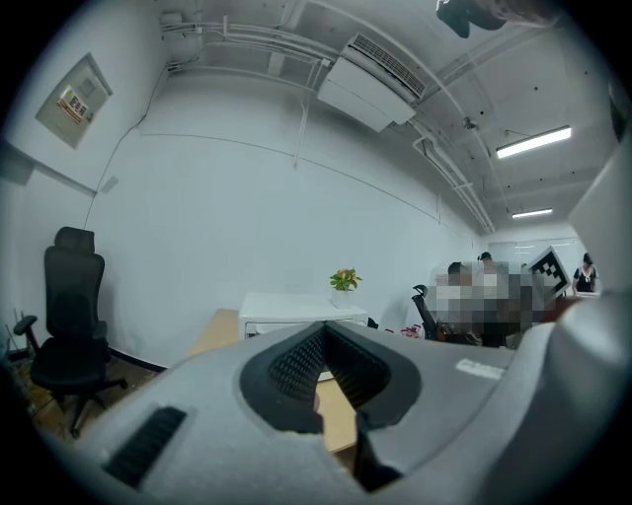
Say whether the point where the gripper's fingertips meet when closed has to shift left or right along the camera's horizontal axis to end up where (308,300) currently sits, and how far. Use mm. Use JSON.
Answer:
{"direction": "left", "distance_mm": 51}

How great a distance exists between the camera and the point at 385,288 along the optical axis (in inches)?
64.11

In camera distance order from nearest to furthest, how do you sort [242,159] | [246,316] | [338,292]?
[246,316]
[338,292]
[242,159]

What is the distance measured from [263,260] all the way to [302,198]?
63.5cm

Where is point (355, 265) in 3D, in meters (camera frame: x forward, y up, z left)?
(1.468, -0.156, -0.367)

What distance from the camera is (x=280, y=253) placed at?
1.188 metres

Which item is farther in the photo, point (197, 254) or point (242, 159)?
point (242, 159)

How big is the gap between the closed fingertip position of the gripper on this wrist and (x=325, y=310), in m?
0.397

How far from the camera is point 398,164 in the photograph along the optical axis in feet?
6.094

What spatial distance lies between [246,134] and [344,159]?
1019mm

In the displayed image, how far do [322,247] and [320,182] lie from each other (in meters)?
0.617

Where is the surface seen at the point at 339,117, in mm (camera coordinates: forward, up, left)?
(1484, 1652, -245)

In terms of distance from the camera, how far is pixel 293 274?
122.0cm

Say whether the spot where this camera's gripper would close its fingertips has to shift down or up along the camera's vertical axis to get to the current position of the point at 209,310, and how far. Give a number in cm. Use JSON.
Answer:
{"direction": "down", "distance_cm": 40.5}

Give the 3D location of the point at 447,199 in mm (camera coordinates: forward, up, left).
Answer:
(2520, 1087, -2743)

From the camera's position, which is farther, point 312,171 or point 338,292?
point 312,171

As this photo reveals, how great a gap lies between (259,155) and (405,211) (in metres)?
1.864

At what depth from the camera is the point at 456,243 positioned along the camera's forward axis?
8.542 ft

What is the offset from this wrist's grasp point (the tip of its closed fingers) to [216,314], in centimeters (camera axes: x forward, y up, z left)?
(75.3, -38.7, 71.5)

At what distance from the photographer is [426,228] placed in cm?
204.4

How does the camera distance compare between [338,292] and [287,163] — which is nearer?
[338,292]

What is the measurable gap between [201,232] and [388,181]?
2087 mm

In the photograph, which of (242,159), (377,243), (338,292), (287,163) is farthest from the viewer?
(377,243)

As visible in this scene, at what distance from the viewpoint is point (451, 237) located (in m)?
2.492

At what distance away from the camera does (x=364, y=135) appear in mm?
1626

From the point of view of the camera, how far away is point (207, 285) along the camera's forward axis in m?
0.953

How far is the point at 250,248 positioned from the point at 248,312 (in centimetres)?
83.3
